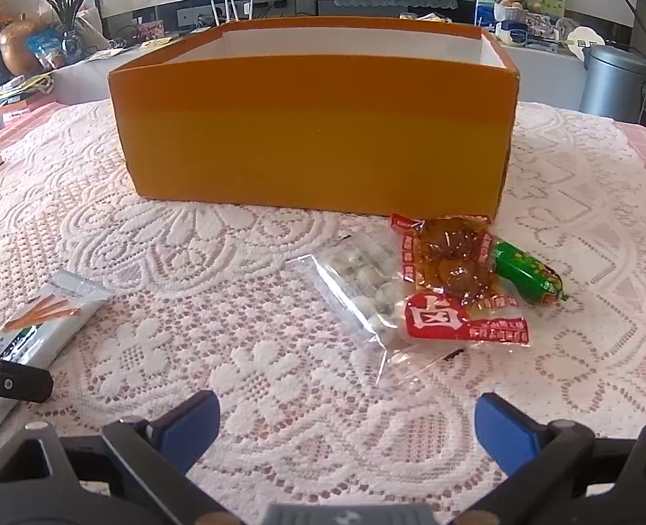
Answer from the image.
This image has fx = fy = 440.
What's the range from the camera to the red-brown snack packet near (x=452, y=273)? I need it in cm. Just the number.
23

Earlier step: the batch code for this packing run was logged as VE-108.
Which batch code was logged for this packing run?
The batch code logged was VE-108.

Distance of the green sausage near (x=524, y=273) from the lens? I need it in cm. Just the number.
24

Find the distance between pixel (x=407, y=392) and the camera. I need it in cm. Just the number.
20

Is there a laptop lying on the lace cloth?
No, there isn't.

Could you check which is nearer to the camera, pixel (x=533, y=377) or pixel (x=529, y=72)?
pixel (x=533, y=377)

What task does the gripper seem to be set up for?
It seems to be set up to pick up packaged snacks, probably to put them in the open box.

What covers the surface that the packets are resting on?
They are resting on a white lace tablecloth with a pink layer showing beneath it.

